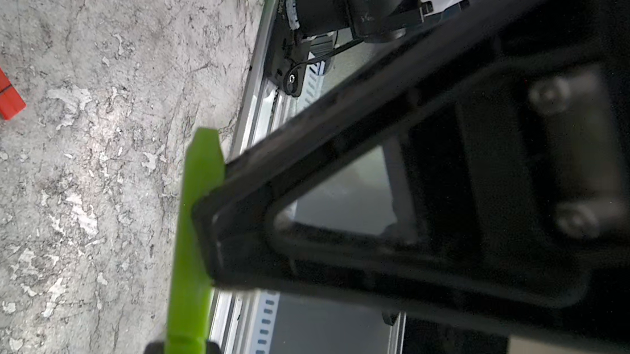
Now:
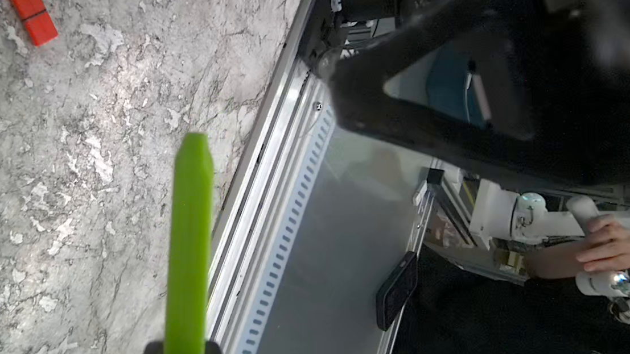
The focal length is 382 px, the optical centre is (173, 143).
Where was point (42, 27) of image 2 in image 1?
[9, 101]
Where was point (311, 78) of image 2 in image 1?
[280, 95]
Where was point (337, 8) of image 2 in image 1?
[295, 26]
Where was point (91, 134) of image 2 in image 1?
[71, 192]
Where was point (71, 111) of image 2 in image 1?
[49, 173]
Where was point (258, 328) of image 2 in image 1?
[264, 348]
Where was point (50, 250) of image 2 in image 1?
[44, 312]
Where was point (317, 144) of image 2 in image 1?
hidden
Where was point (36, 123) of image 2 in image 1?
[15, 192]
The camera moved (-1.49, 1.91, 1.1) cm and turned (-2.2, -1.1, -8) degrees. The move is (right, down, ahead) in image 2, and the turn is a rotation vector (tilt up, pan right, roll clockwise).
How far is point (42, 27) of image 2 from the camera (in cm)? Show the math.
In image 1: (9, 101)
Lens distortion: small, but non-square pixels can throw off triangulation
Depth: about 24.5 cm
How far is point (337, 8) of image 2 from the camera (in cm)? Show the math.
In image 1: (295, 26)
Lens distortion: small, but non-square pixels can throw off triangulation
Depth: about 44.4 cm
